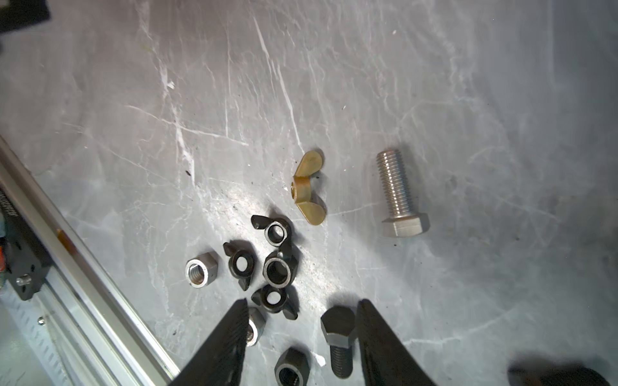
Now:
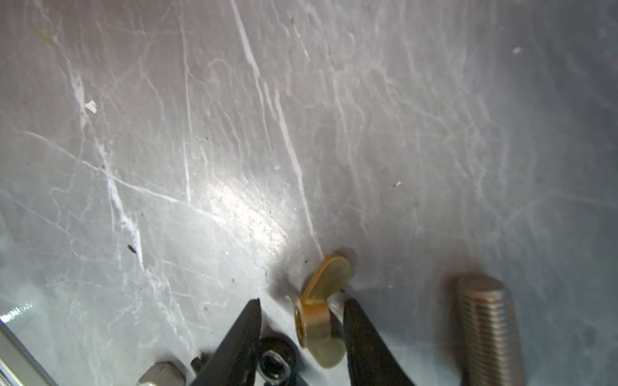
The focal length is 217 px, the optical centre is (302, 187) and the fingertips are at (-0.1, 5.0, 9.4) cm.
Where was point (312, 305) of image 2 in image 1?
[300, 177]
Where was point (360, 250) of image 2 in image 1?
[326, 150]
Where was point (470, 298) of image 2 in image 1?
[381, 158]
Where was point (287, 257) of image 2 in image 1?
[285, 161]
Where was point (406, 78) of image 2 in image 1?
[343, 50]
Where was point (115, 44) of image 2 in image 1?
[189, 48]
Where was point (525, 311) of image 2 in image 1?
[418, 171]
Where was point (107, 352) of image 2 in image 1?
[163, 255]
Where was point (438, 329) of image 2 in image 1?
[374, 193]
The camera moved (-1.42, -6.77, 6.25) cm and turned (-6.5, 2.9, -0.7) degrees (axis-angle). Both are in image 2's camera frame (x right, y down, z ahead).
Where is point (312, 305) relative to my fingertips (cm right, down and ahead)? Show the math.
In image 1: (300, 177)
Lens distortion: small
With the camera's turn undone = (300, 177) rotated by (6.5, -2.9, 0.7) degrees = (289, 152)
Disparity in y = 152 - 305 = -153 px
Pixels from centre = 152 - 187 = -35 px
Depth = (focal length * move down - pixels from centre * move ahead) / disparity = (217 * (-6.77) - (-35) * 6.25) / (-153) = (-1469.09 - (-218.75)) / (-153) = -1250.34 / (-153) = 8.2 cm
Right of the camera: about 0.4 cm
Down from the camera: about 4.2 cm
Offset = (right, down, depth) - fingertips = (0.4, 4.2, 8.2) - (-0.1, 5.0, 9.4) = (0.5, -0.8, -1.2) cm
Between the fingers? maybe
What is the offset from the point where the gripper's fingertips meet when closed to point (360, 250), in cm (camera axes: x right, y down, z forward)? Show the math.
In image 1: (326, 150)
Lens distortion: small
With the camera's turn undone = (326, 150) rotated by (6.5, -2.9, 0.7) degrees = (316, 125)
Disparity in y = 125 - 250 = -125 px
Pixels from centre = 125 - 187 = -62 px
Depth = (focal length * move down - pixels from centre * move ahead) / disparity = (217 * (-6.77) - (-62) * 6.25) / (-125) = (-1469.09 - (-387.5)) / (-125) = -1081.59 / (-125) = 8.7 cm
Right of the camera = (x - centre x) * depth / focal length = (360 - 302) * 8.7 / 217 = 2.3 cm
Down from the camera = (y - centre y) * depth / focal length = (250 - 187) * 8.7 / 217 = 2.5 cm
Offset = (right, down, depth) - fingertips = (2.3, 2.5, 8.7) - (-0.1, 5.0, 9.4) = (2.4, -2.5, -0.7) cm
Between the fingers? no
